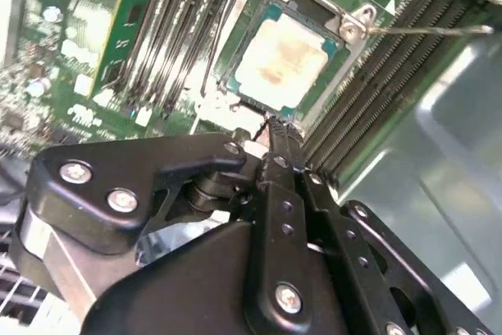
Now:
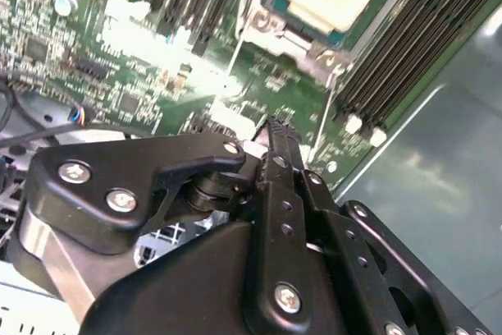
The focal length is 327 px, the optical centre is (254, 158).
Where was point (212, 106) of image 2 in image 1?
hidden
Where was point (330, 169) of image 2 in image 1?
hidden
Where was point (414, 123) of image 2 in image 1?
[364, 182]
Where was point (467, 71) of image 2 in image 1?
[408, 141]
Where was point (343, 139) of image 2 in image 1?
hidden
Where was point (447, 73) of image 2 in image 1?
[393, 139]
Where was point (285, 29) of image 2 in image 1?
[239, 104]
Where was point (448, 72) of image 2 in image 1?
[393, 138]
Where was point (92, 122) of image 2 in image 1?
hidden
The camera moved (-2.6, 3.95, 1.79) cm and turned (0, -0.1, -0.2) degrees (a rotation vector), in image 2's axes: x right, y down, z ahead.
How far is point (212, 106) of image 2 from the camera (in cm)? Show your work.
Same point in image 1: hidden, so can't triangulate
Estimated depth ≈ 21.3 cm
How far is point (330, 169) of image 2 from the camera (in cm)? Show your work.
Same point in image 1: hidden, so can't triangulate
Estimated depth ≈ 24.0 cm
